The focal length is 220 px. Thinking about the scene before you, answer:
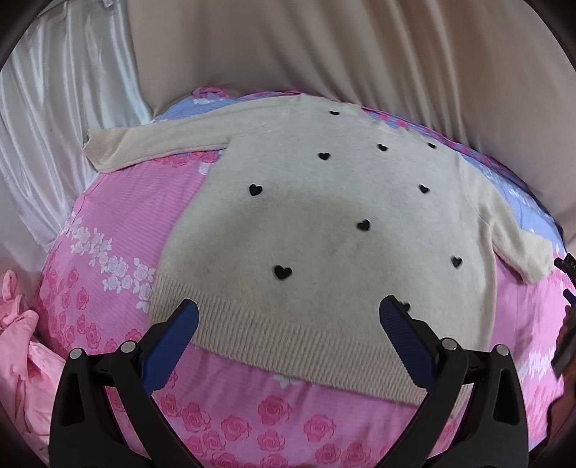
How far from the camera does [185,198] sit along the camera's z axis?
1.045ft

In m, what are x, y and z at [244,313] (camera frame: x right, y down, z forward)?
(-0.047, 0.084, 0.232)

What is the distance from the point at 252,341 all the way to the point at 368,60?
2.037 ft

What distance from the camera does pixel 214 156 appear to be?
35.9 centimetres

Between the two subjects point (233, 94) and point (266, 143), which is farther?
point (233, 94)

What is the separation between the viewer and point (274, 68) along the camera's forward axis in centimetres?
49.4

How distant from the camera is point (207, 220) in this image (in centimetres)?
29.0

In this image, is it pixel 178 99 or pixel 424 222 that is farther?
pixel 178 99

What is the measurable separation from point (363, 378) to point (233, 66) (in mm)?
763

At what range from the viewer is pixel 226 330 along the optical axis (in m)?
0.22

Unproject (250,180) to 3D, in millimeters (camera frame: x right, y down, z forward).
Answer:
(-55, -85, 322)

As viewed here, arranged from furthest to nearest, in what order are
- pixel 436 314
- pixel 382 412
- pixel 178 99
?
pixel 178 99 > pixel 436 314 > pixel 382 412

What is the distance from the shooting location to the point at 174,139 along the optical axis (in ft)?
1.20

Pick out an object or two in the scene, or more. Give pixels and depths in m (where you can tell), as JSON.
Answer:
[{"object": "pink rose-print bedsheet", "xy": [119, 223], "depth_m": 0.301}, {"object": "crumpled pink garment", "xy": [18, 345]}, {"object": "small cream sweater", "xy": [324, 215], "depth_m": 0.294}, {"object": "beige curtain", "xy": [360, 47]}]

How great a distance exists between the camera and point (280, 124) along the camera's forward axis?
1.274ft

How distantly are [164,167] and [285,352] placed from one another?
371mm

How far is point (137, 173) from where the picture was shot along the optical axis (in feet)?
1.18

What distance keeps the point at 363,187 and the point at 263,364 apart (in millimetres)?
277
